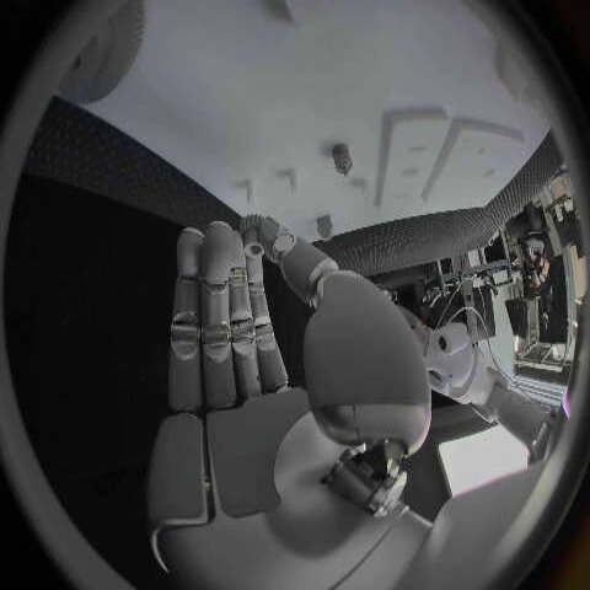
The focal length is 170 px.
i need the depth for the spot at pixel (274, 167)
Report lengths in millimeters.
=> 128
Depth reading at the spot at pixel (218, 117) (millimeters)?
=> 78
What's the 3D distance the spot at pixel (218, 117) to the spot at pixel (274, 167) (millimeters)?
=> 60
Need to know the nearer one: the spot at pixel (439, 285) or the spot at pixel (342, 250).
=> spot at pixel (342, 250)
From where this photo was taken, how far away is the spot at pixel (411, 198) (millimeters)?
=> 165
What's the 3D distance the spot at pixel (342, 250) to the spot at pixel (400, 256) (millimeters)?
=> 222
Tell me if the spot at pixel (400, 256) is beyond 200 mm from the camera.
=> yes
